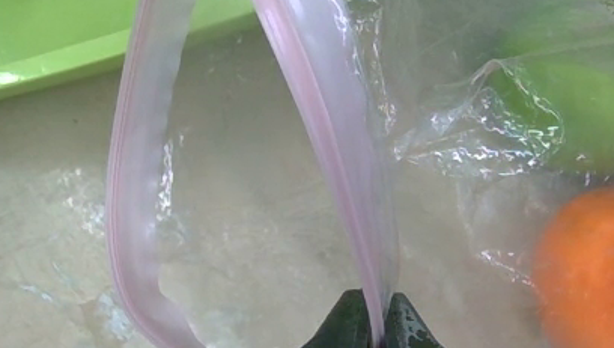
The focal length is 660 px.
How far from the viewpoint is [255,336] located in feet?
0.967

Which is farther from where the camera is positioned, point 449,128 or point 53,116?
point 53,116

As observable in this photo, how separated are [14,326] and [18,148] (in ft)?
0.260

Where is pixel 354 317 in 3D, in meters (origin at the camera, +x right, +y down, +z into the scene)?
(0.009, 0.025, 0.117)

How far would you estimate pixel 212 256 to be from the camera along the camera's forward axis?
30.0cm

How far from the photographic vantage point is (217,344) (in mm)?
296

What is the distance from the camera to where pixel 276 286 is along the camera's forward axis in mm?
296

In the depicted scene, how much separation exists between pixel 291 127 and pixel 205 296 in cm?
8.4

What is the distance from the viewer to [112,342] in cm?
30.2

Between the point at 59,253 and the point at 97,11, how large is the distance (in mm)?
112

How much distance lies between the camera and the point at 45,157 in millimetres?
314

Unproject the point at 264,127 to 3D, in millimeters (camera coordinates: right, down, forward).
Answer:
(-19, -22, 303)

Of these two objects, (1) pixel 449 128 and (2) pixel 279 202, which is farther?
(2) pixel 279 202

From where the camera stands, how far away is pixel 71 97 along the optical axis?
0.315 m

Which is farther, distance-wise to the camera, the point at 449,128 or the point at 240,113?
the point at 240,113

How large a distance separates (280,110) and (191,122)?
41 millimetres

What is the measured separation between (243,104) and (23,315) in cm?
13.4

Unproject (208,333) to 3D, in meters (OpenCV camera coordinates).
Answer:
(-0.042, 0.070, 0.297)

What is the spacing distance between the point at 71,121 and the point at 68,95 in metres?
0.012

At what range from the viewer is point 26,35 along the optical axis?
317mm

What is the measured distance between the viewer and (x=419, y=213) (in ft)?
0.842
